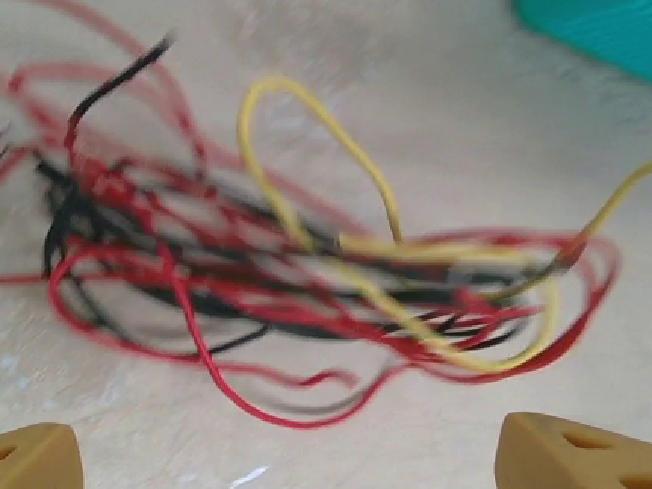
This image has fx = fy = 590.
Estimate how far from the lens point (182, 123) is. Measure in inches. 9.9
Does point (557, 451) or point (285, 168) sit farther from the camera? point (285, 168)
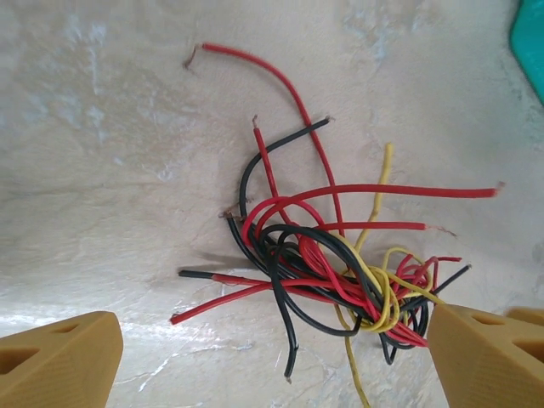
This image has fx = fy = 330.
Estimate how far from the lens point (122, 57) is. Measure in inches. 5.4
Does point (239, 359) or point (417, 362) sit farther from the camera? point (417, 362)
